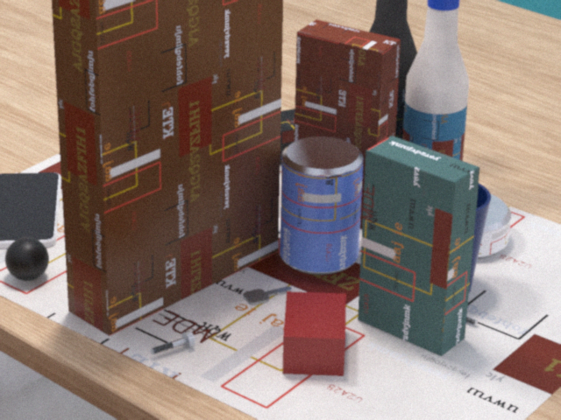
The distance between the lens and the key at (263, 295) is one hundred forty-four centimetres.
From the viewpoint of this photo, point (509, 17) is two hundred four centimetres away.
The distance between the lens and the can at (321, 205) is one hundred forty-four centimetres.
